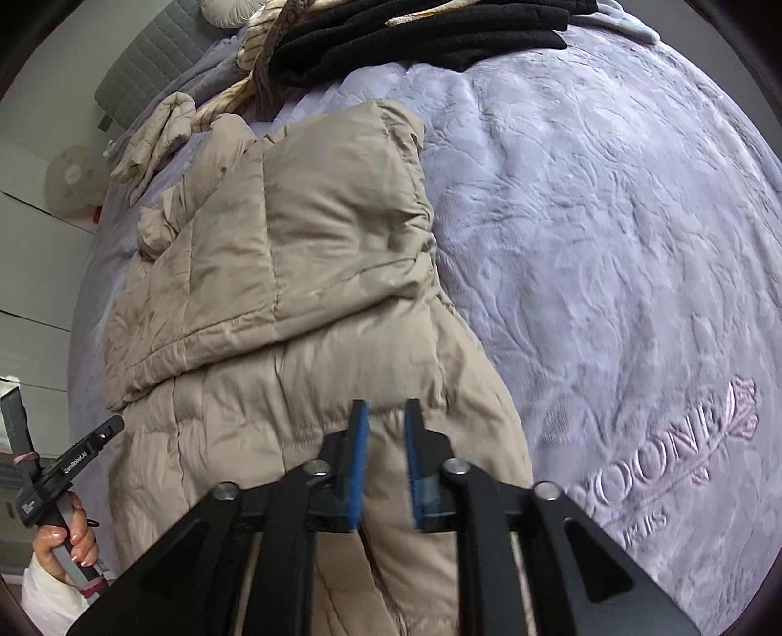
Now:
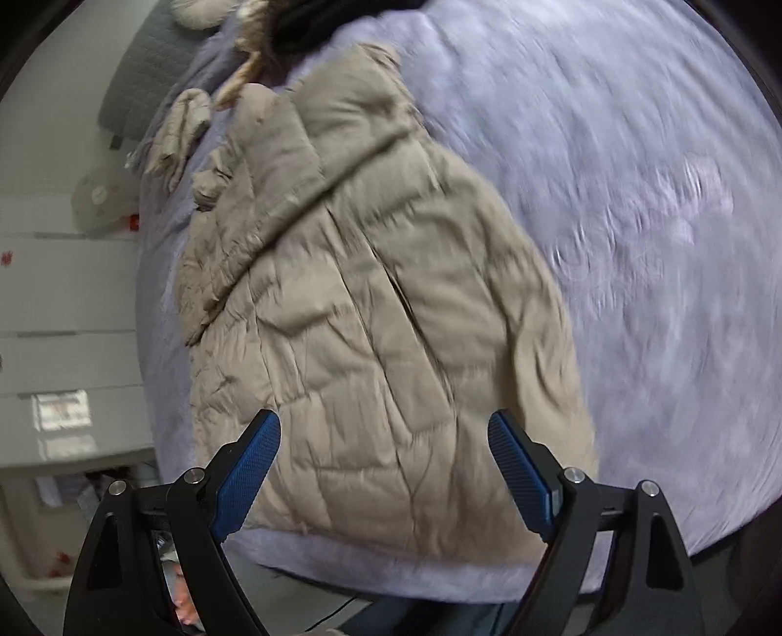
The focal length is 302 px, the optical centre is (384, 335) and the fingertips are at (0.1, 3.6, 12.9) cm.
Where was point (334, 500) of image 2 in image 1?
out of view
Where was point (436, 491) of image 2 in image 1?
out of view
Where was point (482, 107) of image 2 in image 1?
[528, 261]
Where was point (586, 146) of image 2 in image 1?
[642, 360]
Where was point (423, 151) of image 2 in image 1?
[432, 331]
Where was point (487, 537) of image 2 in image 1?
out of view
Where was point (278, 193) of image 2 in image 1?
[214, 312]
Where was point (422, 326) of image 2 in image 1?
[382, 569]
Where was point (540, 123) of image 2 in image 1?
[599, 313]
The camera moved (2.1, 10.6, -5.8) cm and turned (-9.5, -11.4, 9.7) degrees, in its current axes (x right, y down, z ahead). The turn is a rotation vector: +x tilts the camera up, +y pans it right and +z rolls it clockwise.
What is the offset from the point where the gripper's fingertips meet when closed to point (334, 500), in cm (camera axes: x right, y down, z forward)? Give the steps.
Match in image 1: out of view, so can't triangulate
Depth by eye ≈ 23.1 cm
Right of the camera ≈ -4.4 cm
Down from the camera ≈ 14.3 cm
Offset = (right, down, depth) − fingertips = (-4.4, 14.3, 23.1) − (0.1, 3.6, 12.9) = (-4.5, 10.7, 10.2) cm
Between the fingers? no
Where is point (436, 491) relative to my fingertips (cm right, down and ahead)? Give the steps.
Match in image 1: out of view, so can't triangulate
Depth by eye ≈ 17.5 cm
Right of the camera ≈ 3.4 cm
Down from the camera ≈ 10.2 cm
Offset = (right, down, depth) − fingertips = (3.4, 10.2, 17.5) − (0.1, 3.6, 12.9) = (3.3, 6.6, 4.6) cm
Between the fingers? no
